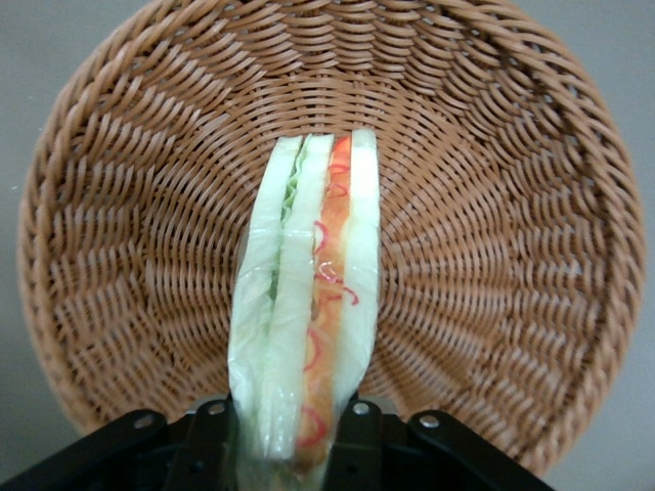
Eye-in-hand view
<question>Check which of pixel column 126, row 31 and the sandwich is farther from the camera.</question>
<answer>pixel column 126, row 31</answer>
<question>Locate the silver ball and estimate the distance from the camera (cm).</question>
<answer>not in view</answer>
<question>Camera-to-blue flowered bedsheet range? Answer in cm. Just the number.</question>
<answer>not in view</answer>
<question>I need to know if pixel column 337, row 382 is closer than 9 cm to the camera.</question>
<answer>no</answer>
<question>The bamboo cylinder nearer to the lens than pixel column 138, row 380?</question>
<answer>not in the image</answer>
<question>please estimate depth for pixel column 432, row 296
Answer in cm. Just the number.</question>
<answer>22.8</answer>
